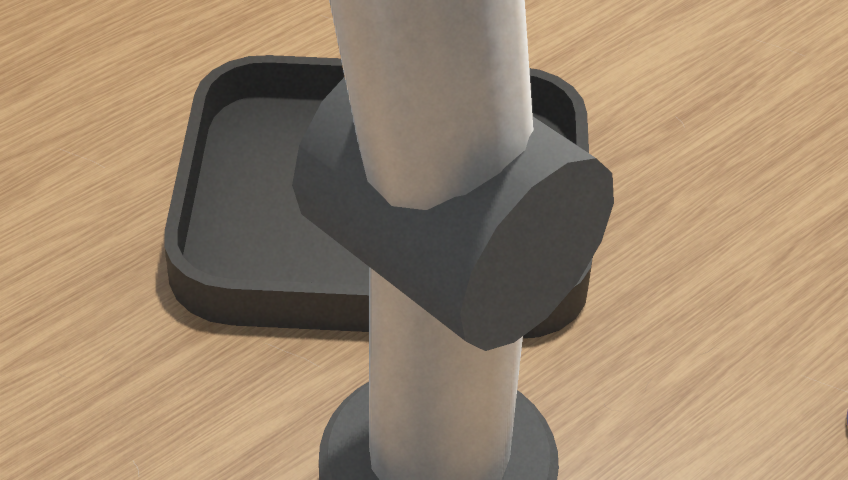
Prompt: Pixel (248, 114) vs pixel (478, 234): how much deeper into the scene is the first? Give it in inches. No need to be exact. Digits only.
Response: 14

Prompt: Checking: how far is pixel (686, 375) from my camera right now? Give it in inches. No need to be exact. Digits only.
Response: 30

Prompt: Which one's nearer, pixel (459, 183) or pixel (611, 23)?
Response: pixel (459, 183)

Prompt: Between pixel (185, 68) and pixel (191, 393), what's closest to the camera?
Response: pixel (191, 393)

